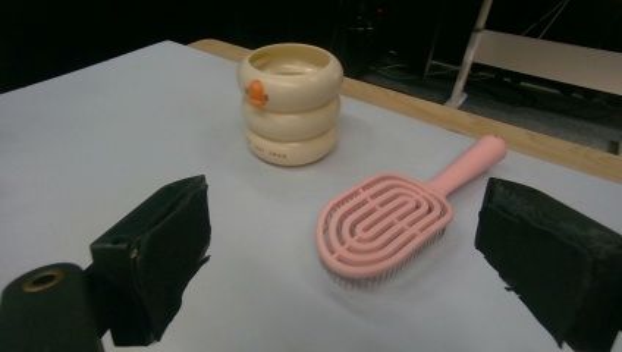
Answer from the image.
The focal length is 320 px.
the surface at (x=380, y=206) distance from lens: 25.7 cm.
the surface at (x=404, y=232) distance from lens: 22.8 cm.
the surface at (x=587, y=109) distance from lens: 166.9 cm.
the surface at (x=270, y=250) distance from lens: 26.0 cm.
